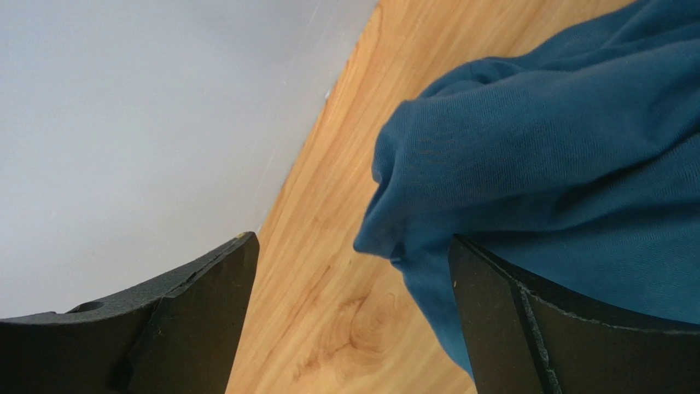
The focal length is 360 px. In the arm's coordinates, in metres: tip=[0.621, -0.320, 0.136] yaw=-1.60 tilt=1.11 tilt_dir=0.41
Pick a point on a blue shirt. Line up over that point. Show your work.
Blue shirt: at (558, 156)
Spot straight below the gripper: (465, 239)
Error right in the image ≈ 0.072 m
Error up in the image ≈ 0.034 m
Image right, in the arm's axes = (cos(yaw), sin(yaw)) = (cos(-1.60), sin(-1.60)) = (-0.029, -1.000)
Image up, in the arm's axes = (-sin(yaw), cos(yaw)) = (1.000, -0.029)
Move = error right × image right + error up × image up = 0.072 × (-0.029, -1.000) + 0.034 × (1.000, -0.029) = (0.032, -0.073) m
New position = tip + move = (0.621, -0.320) + (0.032, -0.073) = (0.653, -0.393) m
Distance to move = √(0.032² + (-0.073)²) = 0.080 m
Lined up already (within 0.02 m)? 0.080 ≥ 0.02, so no
